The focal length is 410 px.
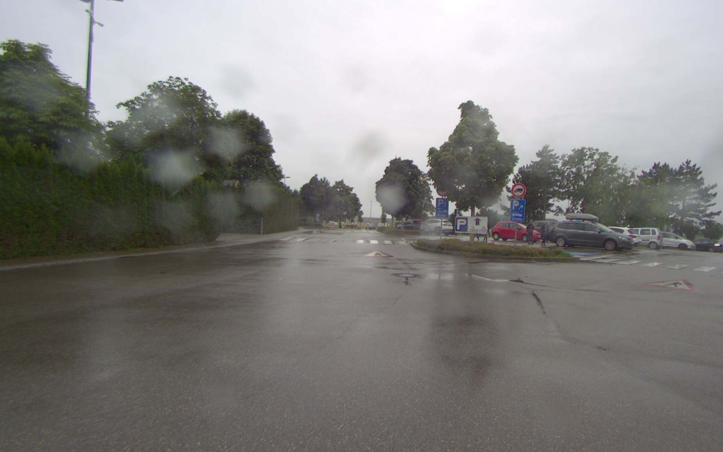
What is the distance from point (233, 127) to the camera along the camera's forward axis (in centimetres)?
3847

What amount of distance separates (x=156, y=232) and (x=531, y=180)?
2383 inches

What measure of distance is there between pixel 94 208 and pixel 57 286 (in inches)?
97.0

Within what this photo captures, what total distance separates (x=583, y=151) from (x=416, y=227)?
39.4 metres

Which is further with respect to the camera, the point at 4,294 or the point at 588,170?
the point at 588,170

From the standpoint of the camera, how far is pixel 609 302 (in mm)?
7265

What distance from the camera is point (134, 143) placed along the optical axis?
2393cm

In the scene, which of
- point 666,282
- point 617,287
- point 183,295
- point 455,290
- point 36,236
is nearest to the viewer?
point 617,287

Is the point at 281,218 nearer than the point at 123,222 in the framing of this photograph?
No

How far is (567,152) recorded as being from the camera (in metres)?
64.0

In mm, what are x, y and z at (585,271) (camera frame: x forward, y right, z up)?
(11670, 6587, -1285)

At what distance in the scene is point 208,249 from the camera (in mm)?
18696

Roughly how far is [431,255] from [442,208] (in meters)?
4.37

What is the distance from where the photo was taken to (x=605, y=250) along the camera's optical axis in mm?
24055

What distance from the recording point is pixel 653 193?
51.6 m

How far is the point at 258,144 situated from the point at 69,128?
26044mm

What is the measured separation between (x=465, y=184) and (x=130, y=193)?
46.1 ft

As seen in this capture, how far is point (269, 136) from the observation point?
42.1 m

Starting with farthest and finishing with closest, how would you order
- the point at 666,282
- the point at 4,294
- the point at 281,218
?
1. the point at 281,218
2. the point at 4,294
3. the point at 666,282

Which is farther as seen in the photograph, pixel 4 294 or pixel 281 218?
pixel 281 218

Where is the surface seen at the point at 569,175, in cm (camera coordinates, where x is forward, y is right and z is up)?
(6720, 3523, 827)

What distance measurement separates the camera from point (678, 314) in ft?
21.0

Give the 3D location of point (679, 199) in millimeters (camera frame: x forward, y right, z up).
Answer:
(58806, 47476, 3785)
